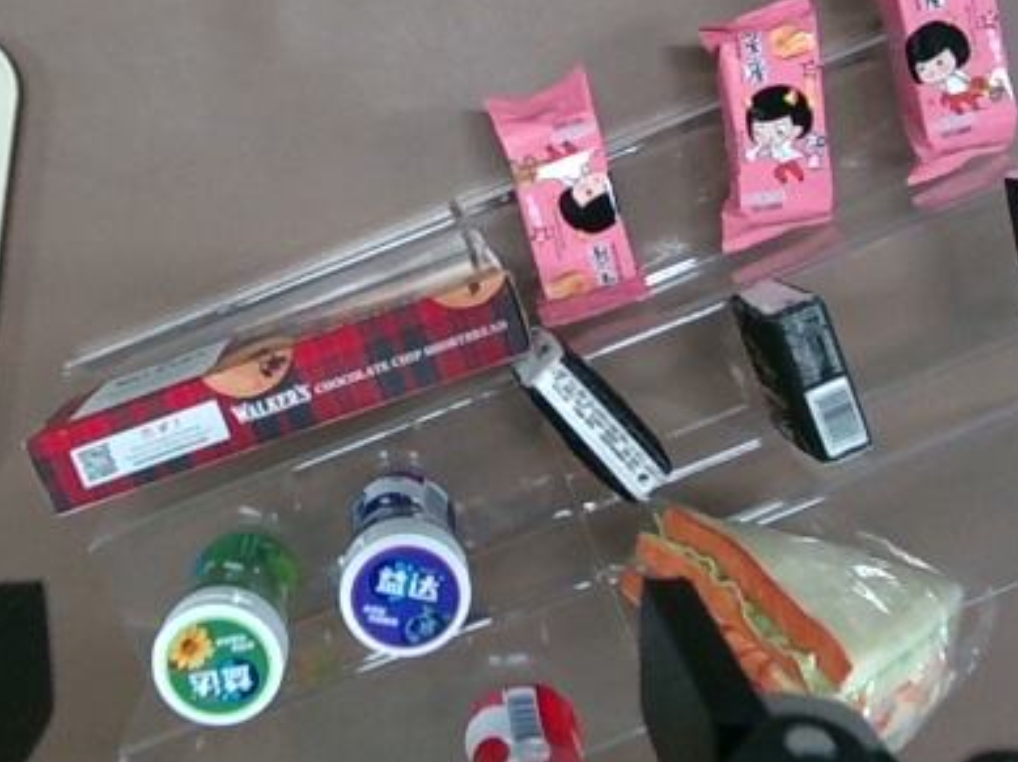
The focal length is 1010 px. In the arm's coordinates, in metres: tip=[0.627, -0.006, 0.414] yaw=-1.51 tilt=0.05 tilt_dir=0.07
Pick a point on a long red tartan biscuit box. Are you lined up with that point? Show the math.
Long red tartan biscuit box: pixel (273, 394)
Spot straight below the gripper: (400, 302)
Offset right in the picture ≈ -0.060 m
Offset up in the picture ≈ -0.040 m
Picture right, in the arm's axes = (cos(yaw), sin(yaw)) = (cos(-1.51), sin(-1.51)) = (0.061, -0.998)
Picture up, in the arm's axes = (-sin(yaw), cos(yaw)) = (0.998, 0.061)
Move = offset right × picture right + offset up × picture up = -0.060 × (0.061, -0.998) + (-0.040) × (0.998, 0.061) = (-0.044, 0.057) m
New position = tip + move = (0.627, -0.006) + (-0.044, 0.057) = (0.583, 0.051) m
Distance to move = √((-0.044)² + 0.057²) = 0.072 m
Lined up (within 0.02 m)? 0.072 ≥ 0.02, so no
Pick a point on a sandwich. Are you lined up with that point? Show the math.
Sandwich: pixel (820, 603)
Spot straight below the gripper: (400, 302)
Offset right in the picture ≈ 0.151 m
Offset up in the picture ≈ -0.098 m
Picture right, in the arm's axes = (cos(yaw), sin(yaw)) = (cos(-1.51), sin(-1.51)) = (0.061, -0.998)
Picture up, in the arm's axes = (-sin(yaw), cos(yaw)) = (0.998, 0.061)
Move = offset right × picture right + offset up × picture up = 0.151 × (0.061, -0.998) + (-0.098) × (0.998, 0.061) = (-0.089, -0.157) m
New position = tip + move = (0.627, -0.006) + (-0.089, -0.157) = (0.538, -0.163) m
Distance to move = √((-0.089)² + (-0.157)²) = 0.180 m
Lined up (within 0.02 m)? 0.180 ≥ 0.02, so no
